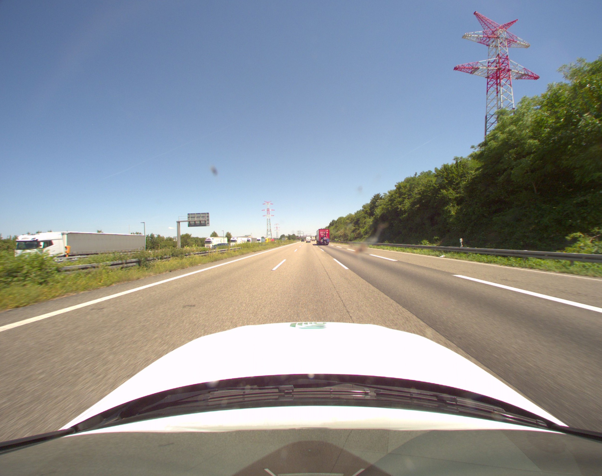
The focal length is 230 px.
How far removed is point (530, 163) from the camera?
14.0 metres

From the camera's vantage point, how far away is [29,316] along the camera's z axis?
472 centimetres

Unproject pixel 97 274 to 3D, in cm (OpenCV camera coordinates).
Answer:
(-749, 133, 811)

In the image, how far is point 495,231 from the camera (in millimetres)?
18488

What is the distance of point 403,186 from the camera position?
125ft

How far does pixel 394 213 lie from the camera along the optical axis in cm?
3790

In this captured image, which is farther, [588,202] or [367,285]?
[588,202]

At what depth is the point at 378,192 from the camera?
6632cm

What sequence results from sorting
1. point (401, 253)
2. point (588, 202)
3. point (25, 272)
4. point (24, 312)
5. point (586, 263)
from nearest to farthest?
1. point (24, 312)
2. point (25, 272)
3. point (586, 263)
4. point (588, 202)
5. point (401, 253)

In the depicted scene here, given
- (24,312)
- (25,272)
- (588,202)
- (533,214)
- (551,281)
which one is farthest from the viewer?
(533,214)

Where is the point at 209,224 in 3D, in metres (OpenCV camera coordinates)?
(-21.37, -2.73, 50.23)

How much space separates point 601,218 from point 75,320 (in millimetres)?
21100

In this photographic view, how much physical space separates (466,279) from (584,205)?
1242 centimetres

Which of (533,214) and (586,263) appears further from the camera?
(533,214)

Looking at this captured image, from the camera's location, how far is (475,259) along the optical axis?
1333 centimetres

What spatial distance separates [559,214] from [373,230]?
35.9m

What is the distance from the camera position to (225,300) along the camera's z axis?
5.67 meters

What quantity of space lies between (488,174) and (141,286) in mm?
25285

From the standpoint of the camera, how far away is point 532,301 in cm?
513

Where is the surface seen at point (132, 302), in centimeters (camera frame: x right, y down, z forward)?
(-438, 165, 571)

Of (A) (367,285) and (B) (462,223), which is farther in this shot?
(B) (462,223)

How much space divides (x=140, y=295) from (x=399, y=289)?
295 inches

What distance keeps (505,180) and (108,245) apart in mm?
49201
